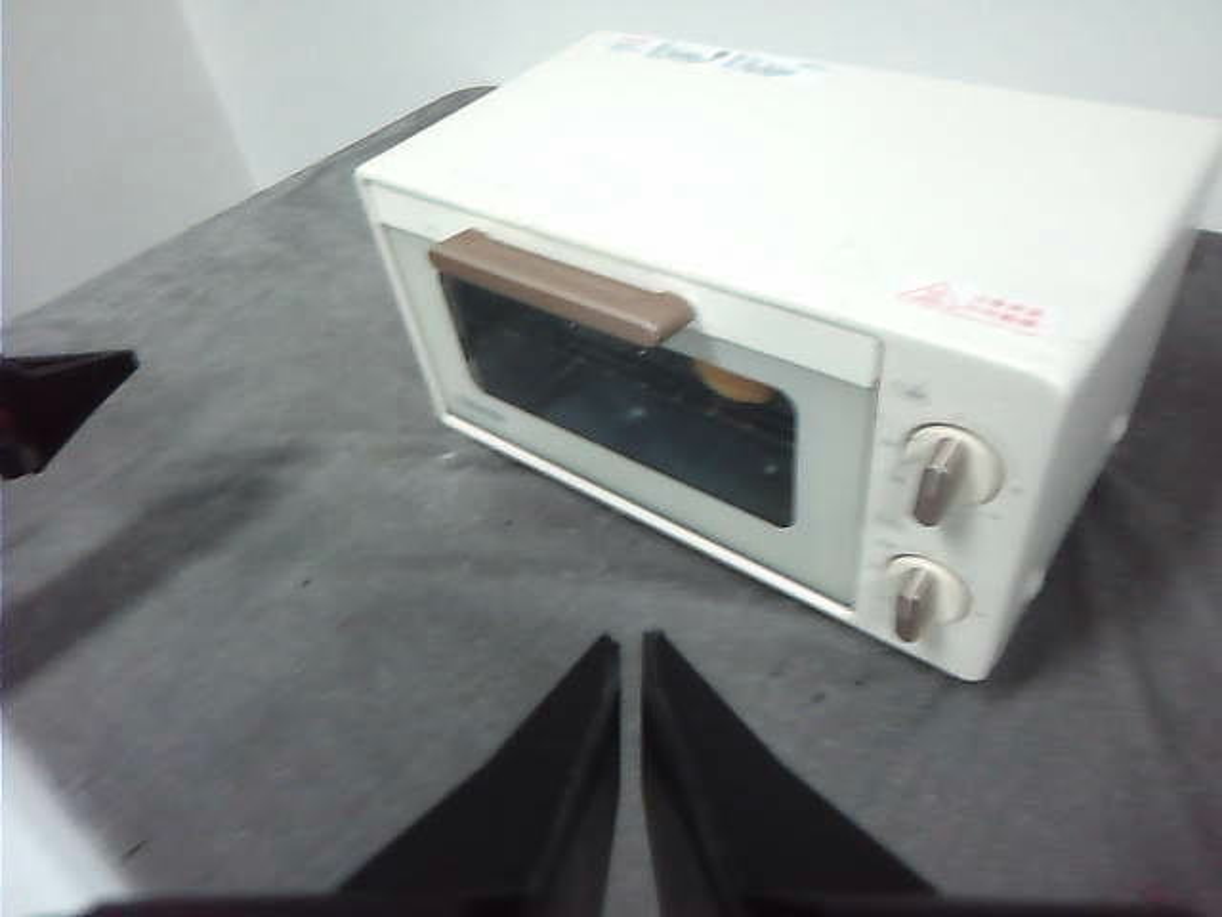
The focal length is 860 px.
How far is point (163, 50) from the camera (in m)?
1.384
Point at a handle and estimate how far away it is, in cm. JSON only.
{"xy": [560, 289], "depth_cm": 36.7}
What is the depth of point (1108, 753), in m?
0.387
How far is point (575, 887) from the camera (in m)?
0.085
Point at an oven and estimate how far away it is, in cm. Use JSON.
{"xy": [802, 325], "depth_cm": 32.4}
